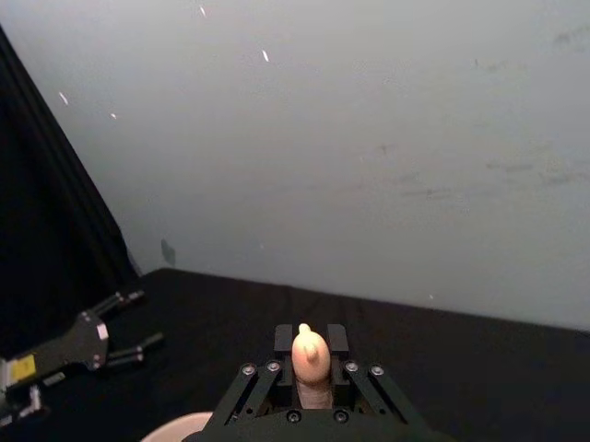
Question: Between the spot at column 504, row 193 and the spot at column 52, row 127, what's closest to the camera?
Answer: The spot at column 504, row 193.

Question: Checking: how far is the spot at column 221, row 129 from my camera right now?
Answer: 55.9 centimeters.

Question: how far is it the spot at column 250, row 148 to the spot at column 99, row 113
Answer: 42.1 centimeters.

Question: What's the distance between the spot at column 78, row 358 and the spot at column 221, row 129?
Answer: 35.8 centimeters.

